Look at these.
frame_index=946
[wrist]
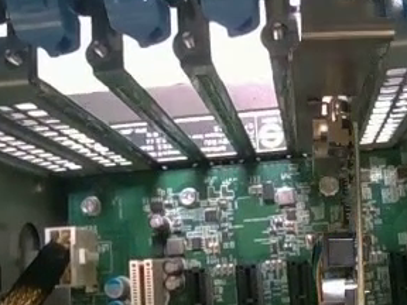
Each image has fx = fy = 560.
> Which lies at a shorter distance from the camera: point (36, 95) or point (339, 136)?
Point (36, 95)
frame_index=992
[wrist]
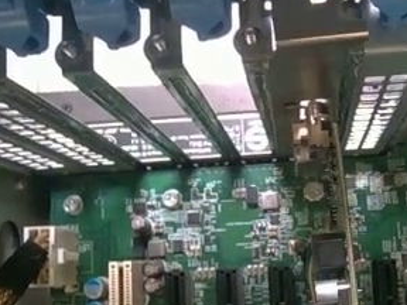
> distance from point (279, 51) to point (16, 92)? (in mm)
66 millimetres
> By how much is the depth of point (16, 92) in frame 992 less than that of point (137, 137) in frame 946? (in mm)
50 millimetres
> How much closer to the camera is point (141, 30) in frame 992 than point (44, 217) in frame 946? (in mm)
112 millimetres
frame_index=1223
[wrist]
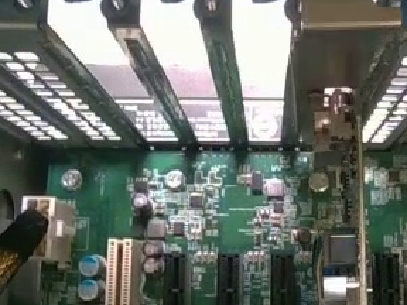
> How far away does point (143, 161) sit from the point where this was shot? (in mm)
235 millimetres
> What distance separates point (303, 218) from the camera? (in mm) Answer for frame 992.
223 millimetres
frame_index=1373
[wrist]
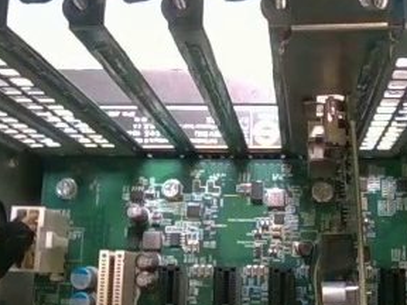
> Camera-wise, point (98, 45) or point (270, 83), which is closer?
Point (98, 45)
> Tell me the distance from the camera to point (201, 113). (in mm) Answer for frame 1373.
175 millimetres
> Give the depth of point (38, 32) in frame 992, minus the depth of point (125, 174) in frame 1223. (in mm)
-106 millimetres
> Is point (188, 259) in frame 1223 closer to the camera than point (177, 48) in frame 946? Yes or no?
No
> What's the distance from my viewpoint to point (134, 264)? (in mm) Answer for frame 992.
220 millimetres
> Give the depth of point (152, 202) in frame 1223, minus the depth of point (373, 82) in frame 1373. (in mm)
93 millimetres
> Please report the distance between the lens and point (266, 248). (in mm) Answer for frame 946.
226 millimetres
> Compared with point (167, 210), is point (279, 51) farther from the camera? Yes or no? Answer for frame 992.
No
